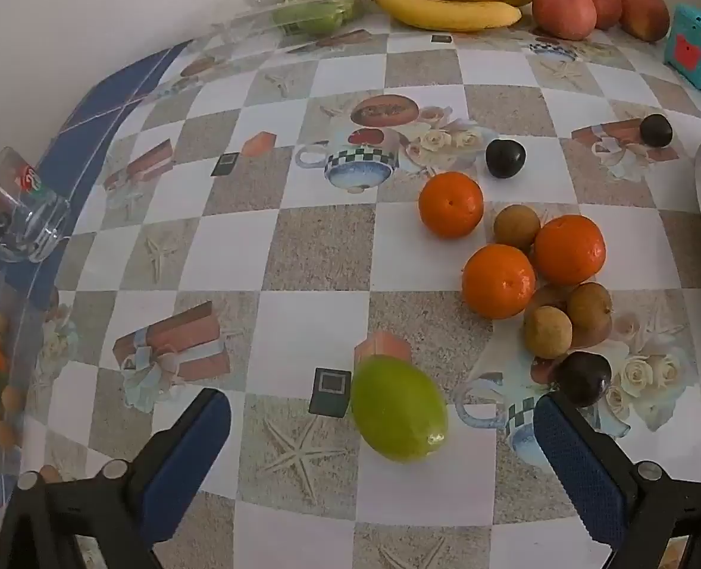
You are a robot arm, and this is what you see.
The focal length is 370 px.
From this vantage point, how far off is the tablecloth @ (313, 247)? Give it in millimeters. approximately 224mm
I want the one farther from the camera, the spot at pixel (476, 130) or the green mango @ (398, 410). the spot at pixel (476, 130)
depth of the spot at pixel (205, 277)
Give it in millimeters. approximately 232mm
Is the spot at pixel (416, 195) nearer than 100mm to the camera or not? no
Depth estimate for the spot at pixel (519, 437), please. Give it in millimeters. approximately 152mm
Can you estimate how far the tablecloth @ (313, 247) is from the spot at pixel (416, 195)? Give it in millimeters. approximately 72mm
Depth to the spot at pixel (257, 496), please. Give it in millimeters. approximately 166mm
Give me the range from the camera to the spot at pixel (370, 74). Give it in millimeters. approximately 291mm
